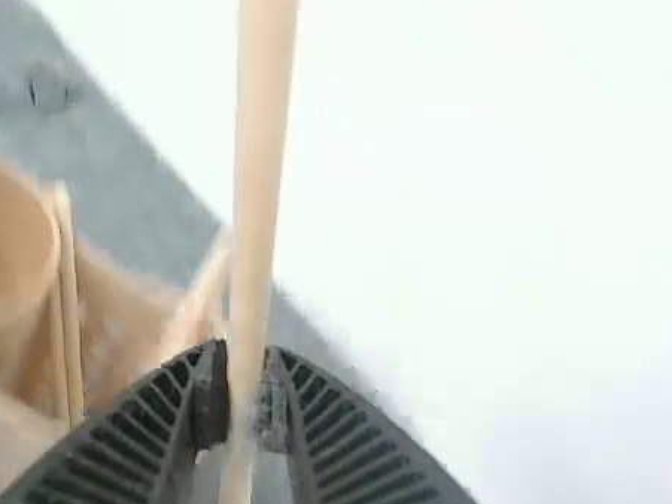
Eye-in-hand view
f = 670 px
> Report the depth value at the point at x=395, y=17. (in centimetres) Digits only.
39.6
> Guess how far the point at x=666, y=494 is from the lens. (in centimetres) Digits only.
41.6
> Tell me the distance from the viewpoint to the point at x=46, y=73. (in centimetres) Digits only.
50.8
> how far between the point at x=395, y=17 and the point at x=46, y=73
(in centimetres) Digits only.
28.4
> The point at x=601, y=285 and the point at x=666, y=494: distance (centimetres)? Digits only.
13.4
